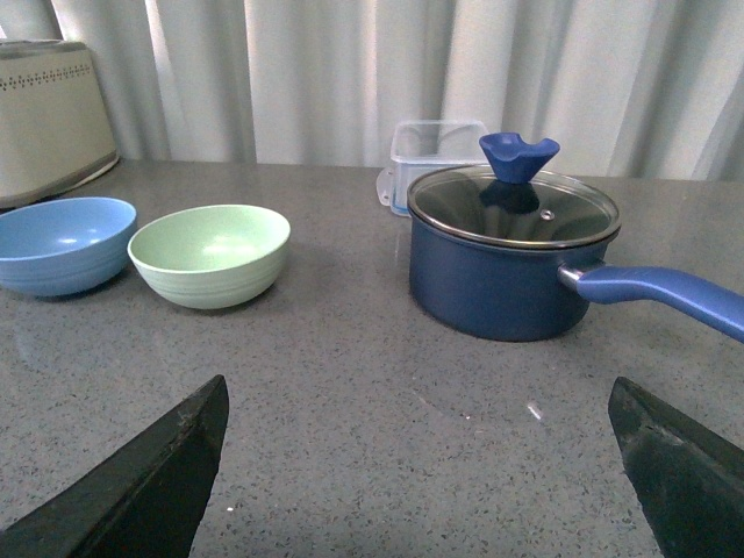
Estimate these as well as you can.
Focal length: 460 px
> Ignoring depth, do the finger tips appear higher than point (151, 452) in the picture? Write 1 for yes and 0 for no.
1.
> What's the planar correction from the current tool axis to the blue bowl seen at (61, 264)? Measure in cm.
26.5 cm to the left, then 10.4 cm down.
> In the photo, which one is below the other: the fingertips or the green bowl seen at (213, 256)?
The fingertips.
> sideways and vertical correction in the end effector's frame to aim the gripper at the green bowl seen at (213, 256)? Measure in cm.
16.7 cm to the left, then 13.6 cm down.
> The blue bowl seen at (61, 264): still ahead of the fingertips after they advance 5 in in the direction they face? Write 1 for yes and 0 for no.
1
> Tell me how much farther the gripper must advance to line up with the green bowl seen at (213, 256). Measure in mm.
Roughly 335 mm.
